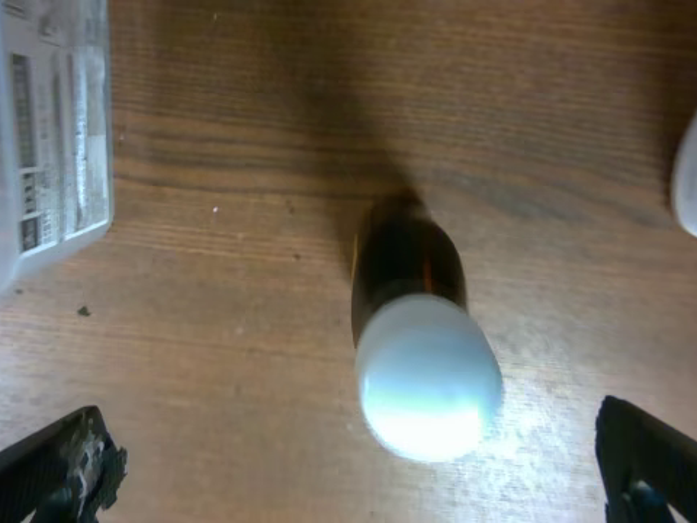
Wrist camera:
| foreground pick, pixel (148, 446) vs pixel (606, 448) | pixel (606, 448) |
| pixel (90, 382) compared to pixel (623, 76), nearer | pixel (623, 76) |
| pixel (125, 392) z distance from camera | 0.22 meters |
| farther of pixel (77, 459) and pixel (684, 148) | pixel (684, 148) |
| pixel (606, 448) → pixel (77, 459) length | 0.09 meters |
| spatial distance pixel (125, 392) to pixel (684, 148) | 0.26 meters |
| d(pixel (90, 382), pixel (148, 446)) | 0.04 meters |
